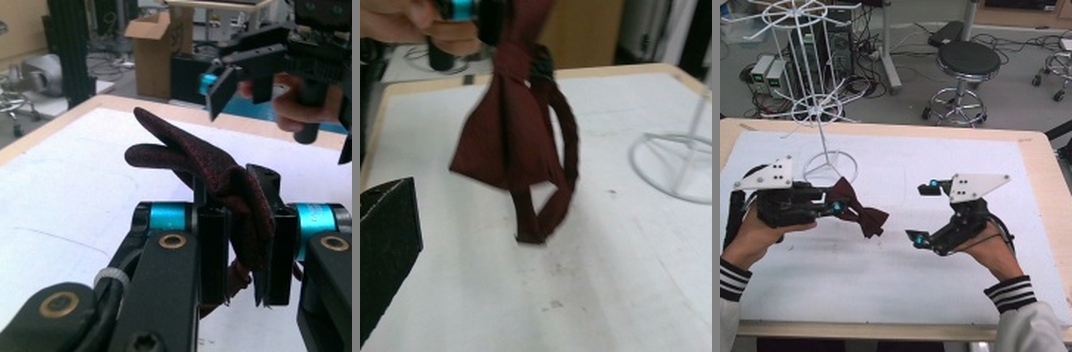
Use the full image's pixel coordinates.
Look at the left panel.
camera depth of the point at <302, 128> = 28.8 centimeters
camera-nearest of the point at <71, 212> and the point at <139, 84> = the point at <71, 212>
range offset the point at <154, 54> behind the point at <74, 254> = 188.4 centimeters
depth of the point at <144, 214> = 8.7 centimeters
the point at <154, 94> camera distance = 239.4 centimeters
